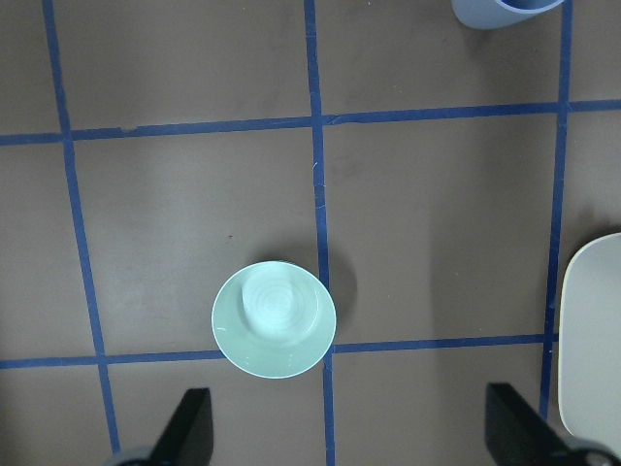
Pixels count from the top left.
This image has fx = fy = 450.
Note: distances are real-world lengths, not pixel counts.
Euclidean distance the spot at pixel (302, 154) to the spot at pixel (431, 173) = 0.13 m
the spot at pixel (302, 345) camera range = 0.47 m
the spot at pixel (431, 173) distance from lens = 0.44 m
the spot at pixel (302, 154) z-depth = 0.44 m
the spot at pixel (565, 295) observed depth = 0.46 m
